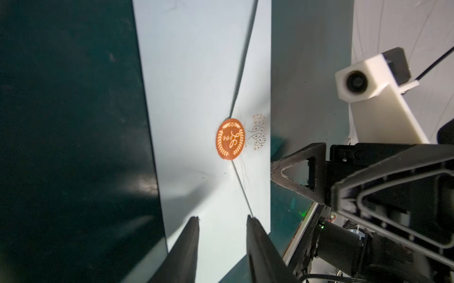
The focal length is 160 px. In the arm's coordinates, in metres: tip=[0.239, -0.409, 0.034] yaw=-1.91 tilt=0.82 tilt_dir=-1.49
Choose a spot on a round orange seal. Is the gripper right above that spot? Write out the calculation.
Round orange seal: at (230, 139)
Going straight down, the gripper lands at: (203, 210)
Offset right in the picture ≈ 0.025 m
Offset up in the picture ≈ 0.045 m
Picture right, in the arm's axes = (cos(yaw), sin(yaw)) = (cos(-1.91), sin(-1.91)) = (-0.333, -0.943)
Picture up, in the arm's axes = (-sin(yaw), cos(yaw)) = (0.943, -0.333)
Move = offset right · picture right + offset up · picture up = 0.025 · (-0.333, -0.943) + 0.045 · (0.943, -0.333) = (0.034, -0.039) m
Goal = tip + move = (0.239, -0.409) + (0.034, -0.039) = (0.273, -0.448) m
Length of the move = √(0.034² + (-0.039)²) = 0.052 m
Lined up (within 0.02 m)? 0.052 ≥ 0.02, so no
